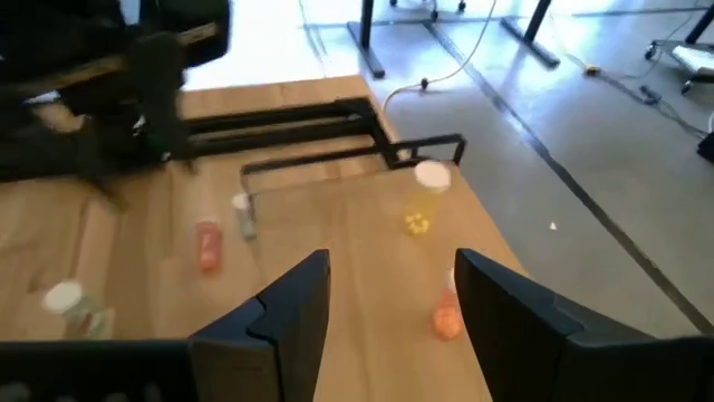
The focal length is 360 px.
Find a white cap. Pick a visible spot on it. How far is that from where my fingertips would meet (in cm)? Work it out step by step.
Where the fingertips would meet: pixel (399, 262), depth ≈ 10.9 cm
White cap: pixel (432, 173), depth ≈ 25.9 cm
Ahead = object depth - fingertip depth = 25.9 - 10.9 = 15.0 cm
Right of the fingertips ≈ 3.8 cm
Down from the fingertips ≈ -3.8 cm
Total distance = √(ahead² + right² + down²) = √(15.0² + 3.8² + (-3.8)²) = 15.9 cm
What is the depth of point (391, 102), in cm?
218.0
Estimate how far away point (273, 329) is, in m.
0.061
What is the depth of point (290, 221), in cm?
29.5
